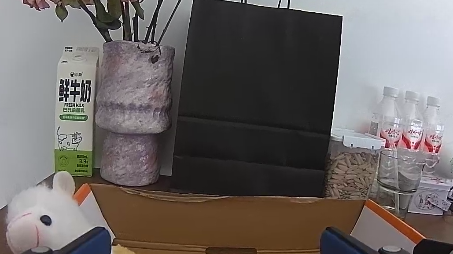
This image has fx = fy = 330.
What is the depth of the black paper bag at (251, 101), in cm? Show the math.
Actual size ≈ 25.2 cm
Edge pixels: (180, 94), (333, 110)
Size in pixels = √((333 - 180)² + (110 - 94)²) = 154 px
Depth = focal length · actual size / size in pixels = 330 · 25.2 / 154 = 54.0 cm
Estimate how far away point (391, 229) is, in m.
0.314
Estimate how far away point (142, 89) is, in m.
0.508
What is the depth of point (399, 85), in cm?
62.2
